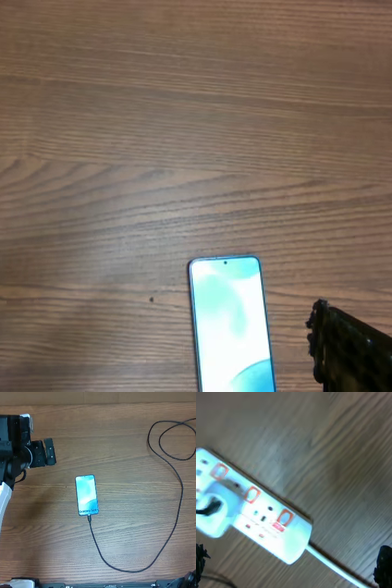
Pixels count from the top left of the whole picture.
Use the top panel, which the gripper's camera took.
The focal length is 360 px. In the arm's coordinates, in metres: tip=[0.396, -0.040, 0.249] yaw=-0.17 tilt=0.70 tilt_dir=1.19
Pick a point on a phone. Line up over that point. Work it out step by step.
Phone: pixel (230, 328)
Going straight down, the gripper lands at: (99, 290)
Gap right in the picture ~ 0.128 m
Gap up in the picture ~ -0.036 m
Picture right, in the arm's axes = (cos(yaw), sin(yaw)) = (cos(-0.17), sin(-0.17)) = (0.986, -0.169)
Picture up, in the arm's axes = (-sin(yaw), cos(yaw)) = (0.169, 0.986)
Move = gap right * picture right + gap up * picture up = 0.128 * (0.986, -0.169) + (-0.036) * (0.169, 0.986) = (0.120, -0.057) m
Goal = tip + move = (0.396, -0.040) + (0.120, -0.057) = (0.516, -0.097) m
Distance to move = sqrt(0.120**2 + (-0.057)**2) = 0.133 m
Lined up to begin with (within 0.02 m)? 0.133 >= 0.02, so no
